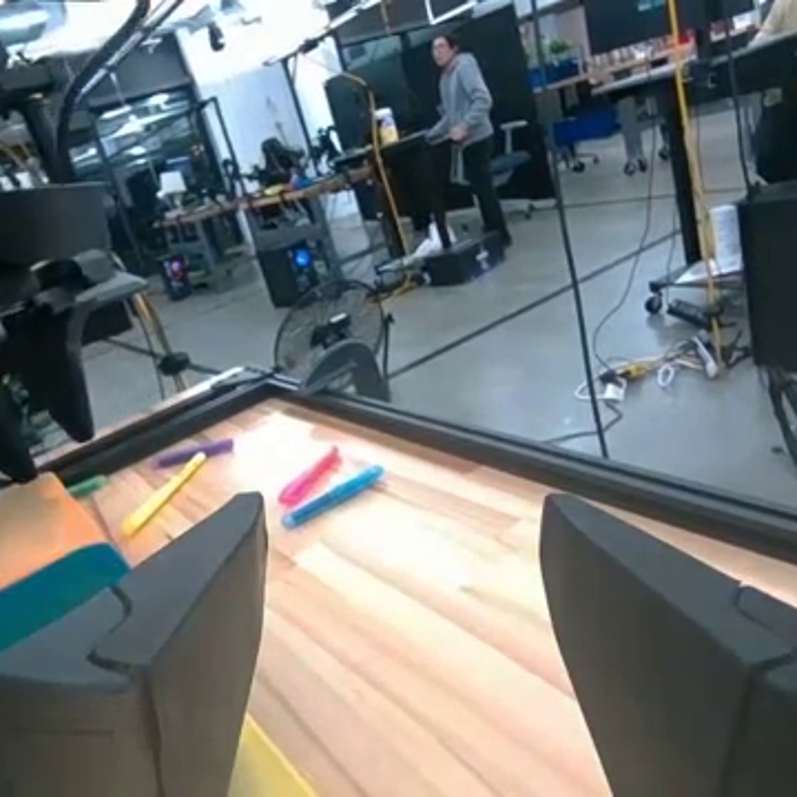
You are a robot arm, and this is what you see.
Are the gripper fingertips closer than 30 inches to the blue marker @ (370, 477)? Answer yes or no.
Yes.
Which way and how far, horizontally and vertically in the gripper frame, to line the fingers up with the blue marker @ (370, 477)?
Right by 0.5 inches, down by 7.5 inches.
